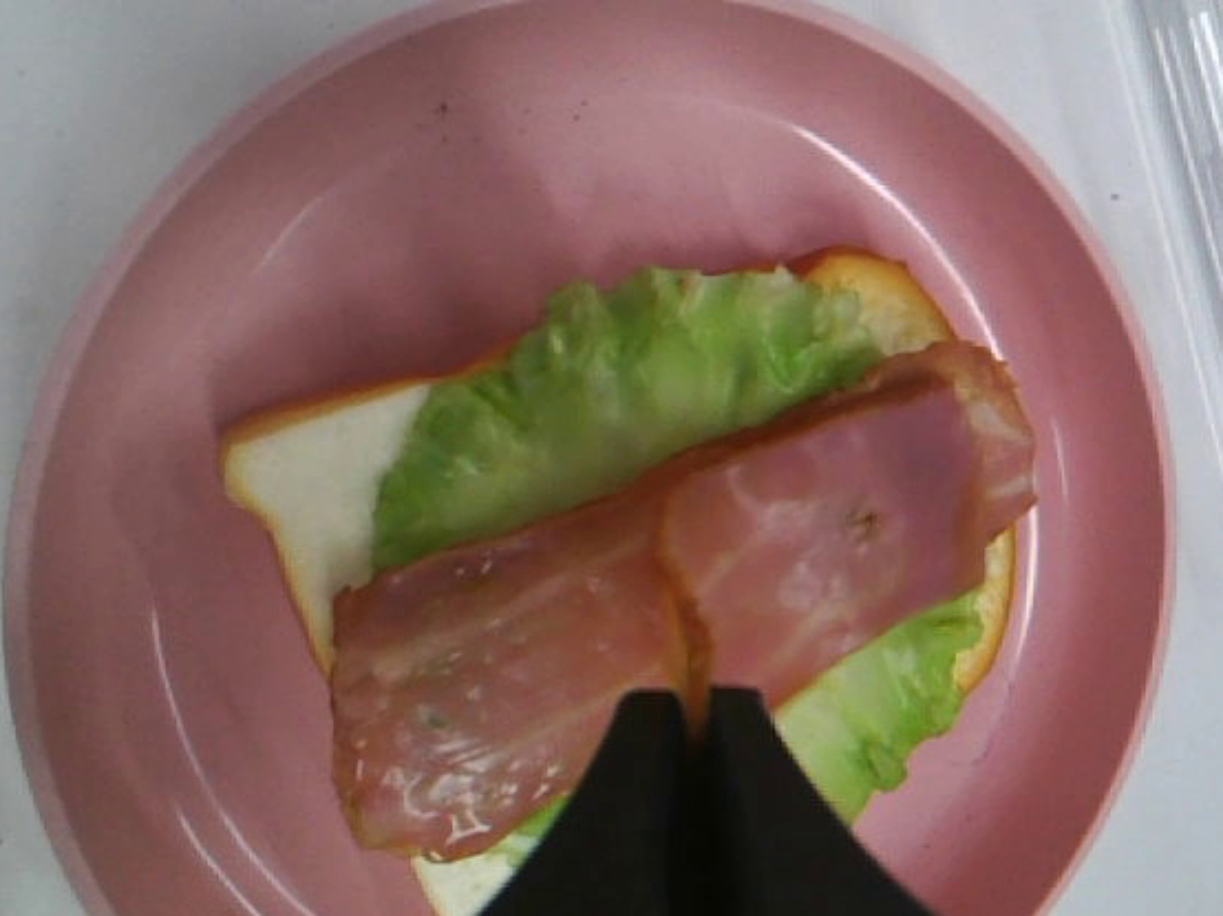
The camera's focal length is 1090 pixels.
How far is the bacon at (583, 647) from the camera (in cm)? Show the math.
Real span ≈ 13.3 cm
Edges: (336, 753), (1029, 458)
Span in the image = √((1029 − 336)² + (753 − 458)²) = 753 px
Distance from the camera = focal length × real span ÷ span in the image = 1090 × 13.3 ÷ 753 = 19.3 cm
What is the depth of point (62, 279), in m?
0.179
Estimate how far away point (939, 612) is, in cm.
20.7
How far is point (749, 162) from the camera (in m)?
0.207
